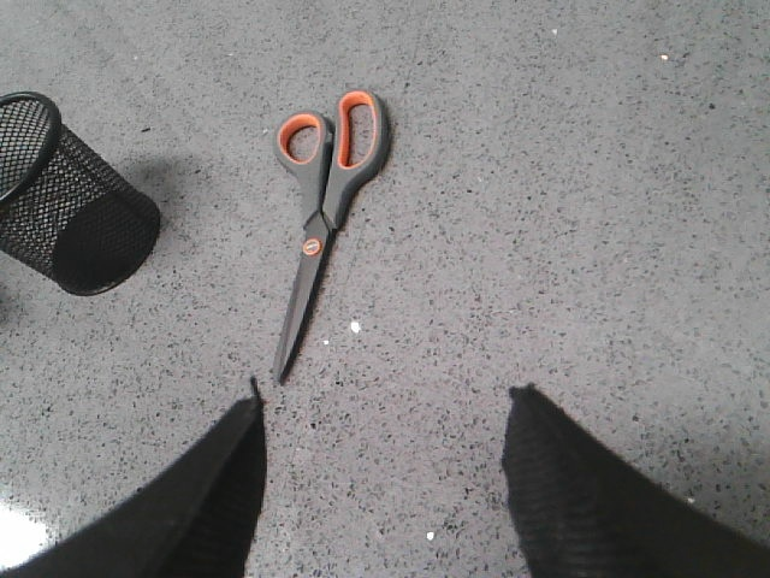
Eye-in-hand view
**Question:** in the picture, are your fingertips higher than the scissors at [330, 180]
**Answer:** No.

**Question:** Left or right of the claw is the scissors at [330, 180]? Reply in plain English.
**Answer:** From what I can see, left.

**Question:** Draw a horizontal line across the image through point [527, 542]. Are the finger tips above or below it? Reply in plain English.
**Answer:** The finger tips appear above point [527, 542] in the image.

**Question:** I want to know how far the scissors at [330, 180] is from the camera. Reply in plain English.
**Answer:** Estimated at 35.9 centimetres.

